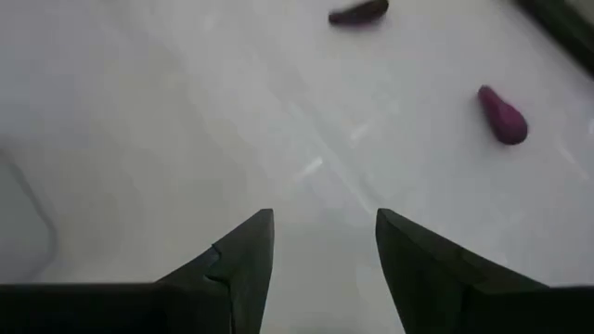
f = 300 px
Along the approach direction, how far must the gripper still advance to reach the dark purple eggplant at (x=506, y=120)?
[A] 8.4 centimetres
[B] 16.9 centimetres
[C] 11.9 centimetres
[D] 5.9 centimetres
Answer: B
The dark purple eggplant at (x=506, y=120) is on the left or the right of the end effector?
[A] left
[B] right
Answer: B
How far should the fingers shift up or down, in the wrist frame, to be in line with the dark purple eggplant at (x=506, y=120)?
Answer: up 0.4 centimetres
